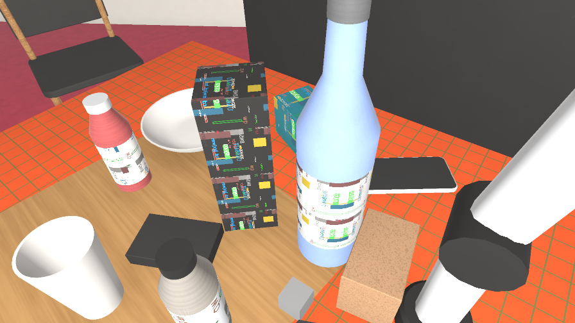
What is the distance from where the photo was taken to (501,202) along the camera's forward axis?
0.206 metres

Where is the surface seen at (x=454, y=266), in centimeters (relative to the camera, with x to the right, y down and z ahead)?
(11.8, 7.5, 24.2)

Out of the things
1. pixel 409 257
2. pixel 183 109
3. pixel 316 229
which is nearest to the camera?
pixel 409 257

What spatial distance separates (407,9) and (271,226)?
55.0 cm

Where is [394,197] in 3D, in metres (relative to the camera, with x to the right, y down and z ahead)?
(0.152, 0.051, 0.489)

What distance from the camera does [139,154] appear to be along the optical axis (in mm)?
489

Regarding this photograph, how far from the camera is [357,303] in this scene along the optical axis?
1.150 ft

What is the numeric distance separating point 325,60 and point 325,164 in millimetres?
87

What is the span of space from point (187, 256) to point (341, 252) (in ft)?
0.624

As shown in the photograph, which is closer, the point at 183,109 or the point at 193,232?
the point at 193,232

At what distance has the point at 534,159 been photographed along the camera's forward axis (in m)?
0.182

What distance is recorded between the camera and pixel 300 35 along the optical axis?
3.037 feet

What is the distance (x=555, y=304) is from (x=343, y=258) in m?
0.231

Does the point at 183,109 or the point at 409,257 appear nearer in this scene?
the point at 409,257

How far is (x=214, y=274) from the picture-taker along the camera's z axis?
0.301m

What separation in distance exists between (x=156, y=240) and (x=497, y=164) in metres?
0.505

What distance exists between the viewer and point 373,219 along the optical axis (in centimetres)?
37.6

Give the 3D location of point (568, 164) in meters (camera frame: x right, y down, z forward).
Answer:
(0.138, 0.001, 0.168)

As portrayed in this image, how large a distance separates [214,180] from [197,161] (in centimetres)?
18.0

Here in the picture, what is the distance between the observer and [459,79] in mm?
731

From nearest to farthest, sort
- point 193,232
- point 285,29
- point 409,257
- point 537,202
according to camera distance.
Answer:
point 537,202
point 409,257
point 193,232
point 285,29

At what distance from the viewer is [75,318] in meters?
0.377
